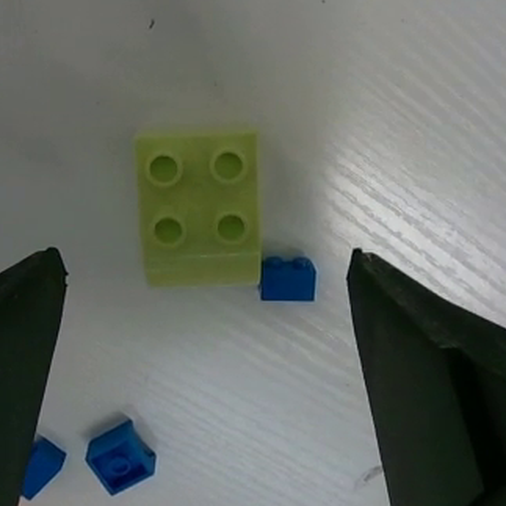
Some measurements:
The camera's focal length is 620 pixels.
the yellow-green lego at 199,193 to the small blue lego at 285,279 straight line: 4 cm
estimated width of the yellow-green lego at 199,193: 3 cm
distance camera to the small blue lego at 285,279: 18 cm
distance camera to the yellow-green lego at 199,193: 16 cm
